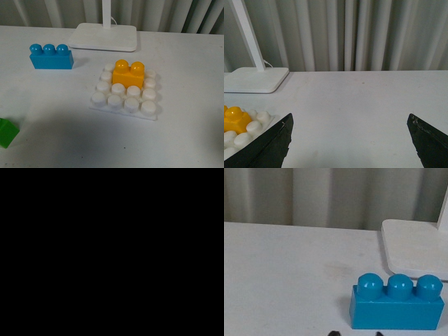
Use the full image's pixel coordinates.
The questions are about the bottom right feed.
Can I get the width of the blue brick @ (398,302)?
The breadth of the blue brick @ (398,302) is about 63 millimeters.
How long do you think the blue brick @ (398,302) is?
The longest measurement of the blue brick @ (398,302) is around 100 millimeters.
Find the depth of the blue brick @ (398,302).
The blue brick @ (398,302) lies at roughly 350 millimeters from the camera.
